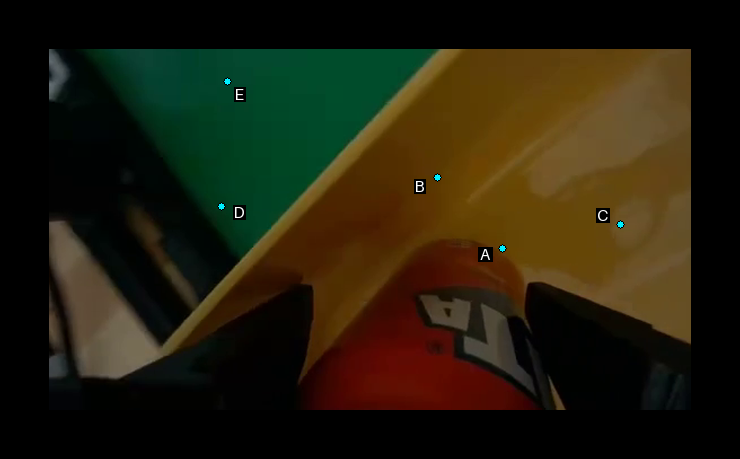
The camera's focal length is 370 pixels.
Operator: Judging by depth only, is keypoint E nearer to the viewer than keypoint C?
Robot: No
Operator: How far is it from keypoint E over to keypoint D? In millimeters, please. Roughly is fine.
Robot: 68 mm
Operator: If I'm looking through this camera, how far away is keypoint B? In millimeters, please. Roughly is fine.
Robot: 167 mm
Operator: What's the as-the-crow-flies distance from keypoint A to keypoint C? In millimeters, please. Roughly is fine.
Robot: 52 mm
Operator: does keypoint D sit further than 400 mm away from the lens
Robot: No
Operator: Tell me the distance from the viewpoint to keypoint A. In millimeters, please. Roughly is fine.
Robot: 176 mm
